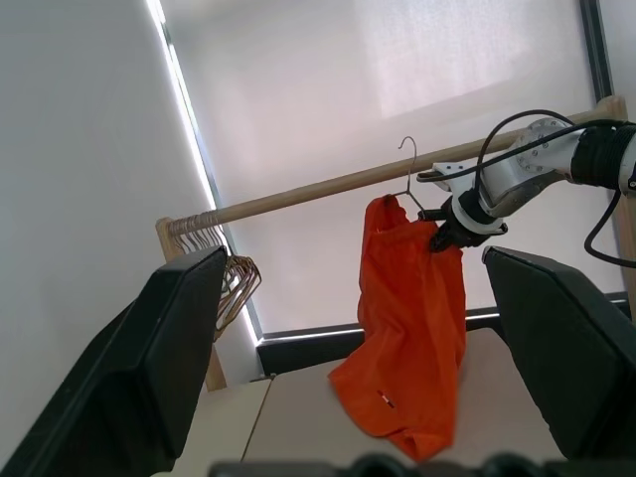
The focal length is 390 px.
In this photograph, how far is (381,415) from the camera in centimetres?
50.6

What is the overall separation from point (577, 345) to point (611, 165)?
357mm

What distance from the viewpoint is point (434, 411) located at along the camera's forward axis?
480 millimetres

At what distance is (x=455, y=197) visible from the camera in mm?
474

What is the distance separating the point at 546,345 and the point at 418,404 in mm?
471

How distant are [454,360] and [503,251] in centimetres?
45.2

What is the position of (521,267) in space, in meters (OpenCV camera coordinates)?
(0.047, 0.007, 0.089)

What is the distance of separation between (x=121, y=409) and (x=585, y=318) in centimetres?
8.1

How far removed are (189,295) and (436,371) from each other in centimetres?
49.3

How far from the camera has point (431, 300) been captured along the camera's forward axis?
0.533 m

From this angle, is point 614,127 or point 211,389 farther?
point 211,389

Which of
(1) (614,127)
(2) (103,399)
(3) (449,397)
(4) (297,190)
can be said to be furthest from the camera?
(4) (297,190)

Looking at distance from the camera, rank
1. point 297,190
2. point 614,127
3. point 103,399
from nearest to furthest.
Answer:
point 103,399 → point 614,127 → point 297,190

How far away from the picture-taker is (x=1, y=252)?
661 millimetres

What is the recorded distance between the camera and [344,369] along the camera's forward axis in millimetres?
620

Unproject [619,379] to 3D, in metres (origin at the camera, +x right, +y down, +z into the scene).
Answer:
(0.047, 0.022, 0.061)

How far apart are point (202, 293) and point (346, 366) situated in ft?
1.906

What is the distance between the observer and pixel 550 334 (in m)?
0.078

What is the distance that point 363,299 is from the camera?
2.101 ft

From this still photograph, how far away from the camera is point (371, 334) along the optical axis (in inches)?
24.89

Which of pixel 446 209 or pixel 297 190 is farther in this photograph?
pixel 297 190

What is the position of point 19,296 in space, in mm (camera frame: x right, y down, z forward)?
(-520, 102, 671)

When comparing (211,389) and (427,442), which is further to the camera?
(211,389)
